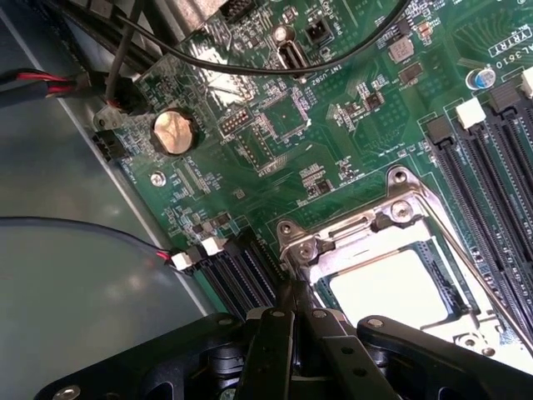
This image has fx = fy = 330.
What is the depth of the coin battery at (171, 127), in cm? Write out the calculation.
True span ≈ 2.1 cm
Endpoints: (162, 112), (186, 150)
Span in the image = sqrt((186 - 162)^2 + (150 - 112)^2) = 45 px
Depth = focal length * true span / span in the image = 330 * 2.1 / 45 = 15.4 cm
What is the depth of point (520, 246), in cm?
13.1
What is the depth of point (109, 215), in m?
0.158
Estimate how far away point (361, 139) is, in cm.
13.7
